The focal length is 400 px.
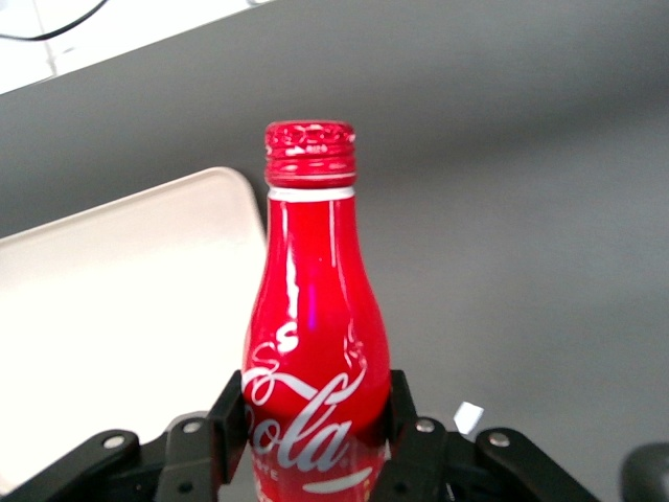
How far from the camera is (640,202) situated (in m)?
0.353

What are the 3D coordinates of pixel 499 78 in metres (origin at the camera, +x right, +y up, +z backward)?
(0.146, 0.158, -0.366)

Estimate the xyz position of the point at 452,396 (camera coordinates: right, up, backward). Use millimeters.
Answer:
(106, -137, -378)

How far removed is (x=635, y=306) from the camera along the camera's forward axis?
35.6 cm

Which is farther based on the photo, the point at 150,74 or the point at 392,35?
the point at 150,74

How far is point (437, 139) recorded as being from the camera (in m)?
0.374

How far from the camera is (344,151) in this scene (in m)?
0.113

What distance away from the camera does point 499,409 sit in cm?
37.3

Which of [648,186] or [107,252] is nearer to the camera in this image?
[648,186]

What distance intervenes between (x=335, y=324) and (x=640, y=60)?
0.402 metres

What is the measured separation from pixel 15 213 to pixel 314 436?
18.76 inches

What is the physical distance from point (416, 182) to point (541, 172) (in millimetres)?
113

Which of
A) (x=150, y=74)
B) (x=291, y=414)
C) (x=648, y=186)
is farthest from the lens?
(x=150, y=74)

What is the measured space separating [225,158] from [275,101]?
74mm

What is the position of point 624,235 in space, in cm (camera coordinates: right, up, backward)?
(25.4, 1.4, -35.6)

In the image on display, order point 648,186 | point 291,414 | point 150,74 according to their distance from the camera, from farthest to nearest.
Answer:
point 150,74 → point 648,186 → point 291,414

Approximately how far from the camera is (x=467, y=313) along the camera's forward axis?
375 millimetres

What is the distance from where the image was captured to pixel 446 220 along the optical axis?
0.375 meters

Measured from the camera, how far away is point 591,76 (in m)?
0.356

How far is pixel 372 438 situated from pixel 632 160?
366 millimetres

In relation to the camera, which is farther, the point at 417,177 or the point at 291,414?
the point at 417,177

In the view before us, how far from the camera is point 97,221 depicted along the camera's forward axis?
1.372ft

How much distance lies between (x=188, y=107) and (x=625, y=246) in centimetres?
43.4
